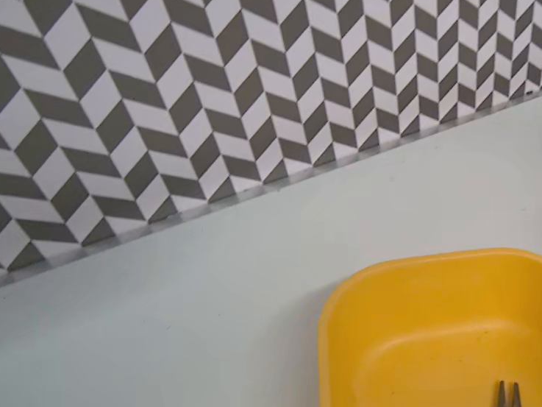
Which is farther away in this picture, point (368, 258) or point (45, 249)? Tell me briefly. It's point (45, 249).
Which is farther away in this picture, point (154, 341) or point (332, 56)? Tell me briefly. It's point (332, 56).
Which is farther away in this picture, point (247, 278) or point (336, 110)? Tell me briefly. It's point (336, 110).
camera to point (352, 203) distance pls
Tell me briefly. Depth: 48.3cm.
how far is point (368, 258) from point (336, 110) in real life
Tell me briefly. Roughly 15.8cm.
